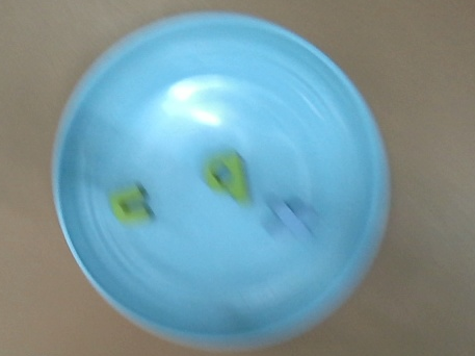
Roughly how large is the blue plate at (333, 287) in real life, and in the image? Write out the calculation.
Actual span ~ 20.0 cm
Edge pixels: (53, 180), (388, 180)
Apparent span = 388 - 53 = 335 px
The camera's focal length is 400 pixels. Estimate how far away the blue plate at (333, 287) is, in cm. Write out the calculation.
Depth = focal length * actual span / apparent span = 400 * 20.0 / 335 = 23.9 cm
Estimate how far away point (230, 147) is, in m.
0.250
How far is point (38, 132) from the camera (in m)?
0.274
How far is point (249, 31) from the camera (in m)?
0.219
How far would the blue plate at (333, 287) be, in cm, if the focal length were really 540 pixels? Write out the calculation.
Depth = focal length * actual span / apparent span = 540 * 20.0 / 335 = 32.2 cm
